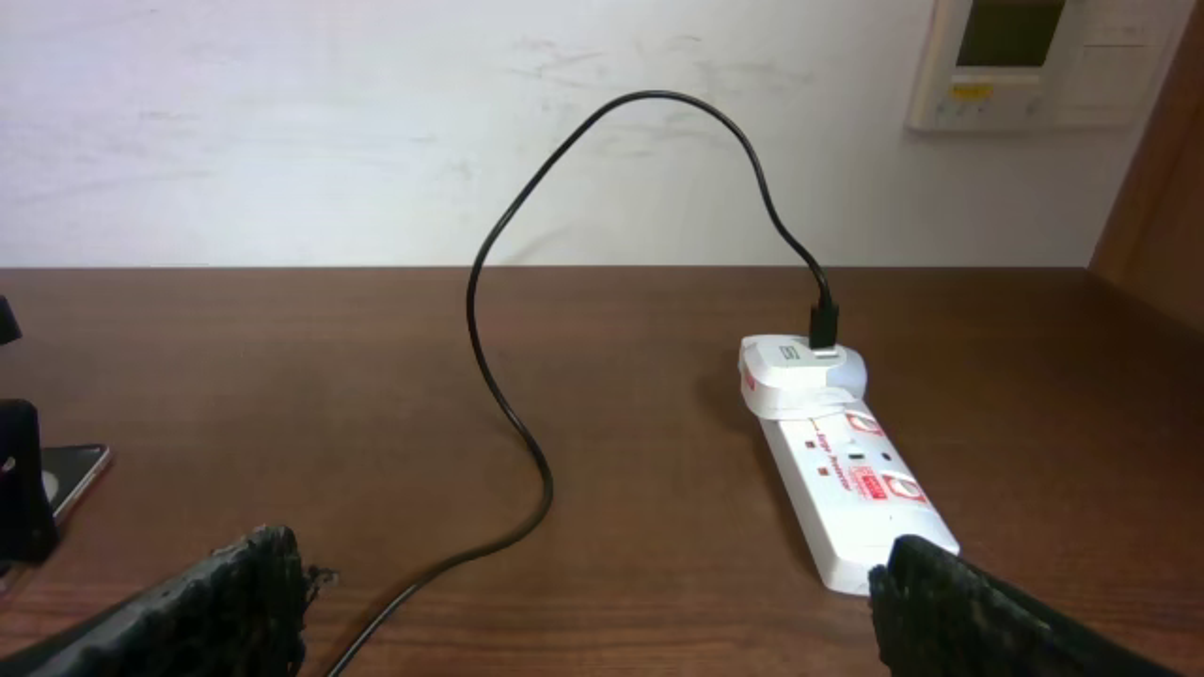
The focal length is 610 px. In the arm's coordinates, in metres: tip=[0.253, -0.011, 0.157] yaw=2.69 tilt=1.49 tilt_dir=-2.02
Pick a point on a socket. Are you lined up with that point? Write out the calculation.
Socket: at (839, 469)
Going straight down, the gripper lands: below the picture
Offset right in the picture ≈ 0.126 m
Offset up in the picture ≈ 0.181 m
Picture right, in the arm's axes = (cos(yaw), sin(yaw)) = (cos(2.69), sin(2.69)) = (-0.900, 0.436)
Picture up, in the arm's axes = (-sin(yaw), cos(yaw)) = (-0.436, -0.900)
Move = offset right × picture right + offset up × picture up = 0.126 × (-0.900, 0.436) + 0.181 × (-0.436, -0.900) = (-0.192, -0.108) m
Goal = tip + move = (0.253, -0.011) + (-0.192, -0.108) = (0.061, -0.119) m
Distance to move = √((-0.192)² + (-0.108)²) = 0.220 m
Lined up (within 0.02 m)? 0.220 ≥ 0.02, so no
